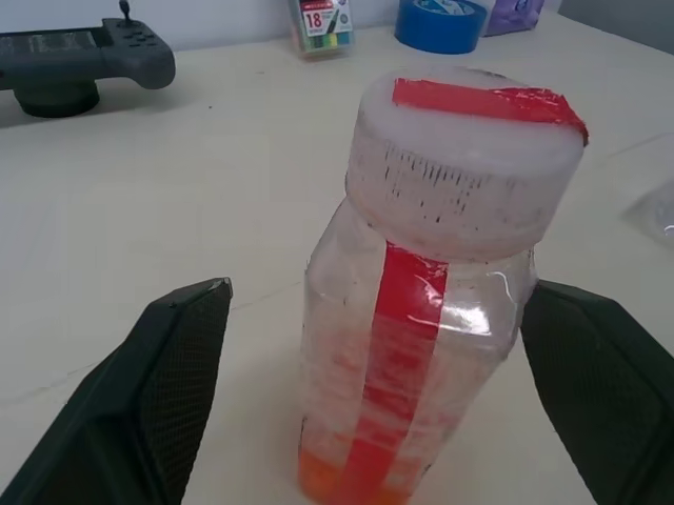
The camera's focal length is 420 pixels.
what is distance of the red strip at (395, 348) to the camera Answer: 80 mm
What is the depth value of point (654, 361)? Answer: 62 mm
I want to know how far point (92, 389) is from the camera. Answer: 60 mm
From the camera, how far is point (383, 210)? Answer: 75 mm
Point (423, 147) — depth? Answer: 66 mm
In the actual world, the red strip at (395, 348) is how far from point (191, 439)? Answer: 41 mm
From point (513, 265), how far is point (423, 147)? Answer: 32 mm
What's the camera depth reading for point (400, 244)? Answer: 78 mm
